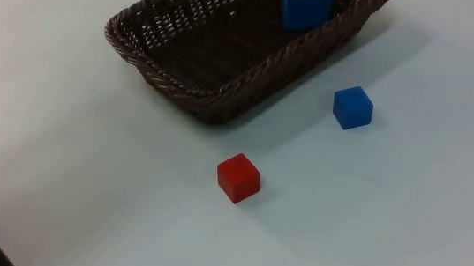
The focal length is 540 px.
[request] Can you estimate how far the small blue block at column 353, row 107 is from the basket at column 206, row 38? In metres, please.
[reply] 0.216 m
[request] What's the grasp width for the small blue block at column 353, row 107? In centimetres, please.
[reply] 3.8 cm
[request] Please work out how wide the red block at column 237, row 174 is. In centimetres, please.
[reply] 3.9 cm
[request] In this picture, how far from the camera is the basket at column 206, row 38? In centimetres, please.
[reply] 65.8 cm
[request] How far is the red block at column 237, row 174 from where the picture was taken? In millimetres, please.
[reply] 487 mm
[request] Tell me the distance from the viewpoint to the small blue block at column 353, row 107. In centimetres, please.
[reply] 52.8 cm
